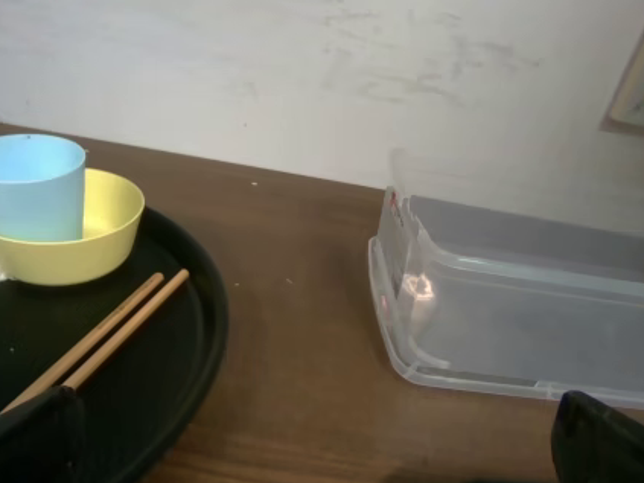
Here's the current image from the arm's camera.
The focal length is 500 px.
How far does the blue cup @ (37,198) sit to either side of the jaws (millimetres)? Answer: left 182 mm
Is the gripper more to the left than the bowl @ (51,264) is? Answer: no
Under 210 mm from my fingertips to the tray @ (17,323)? Answer: no
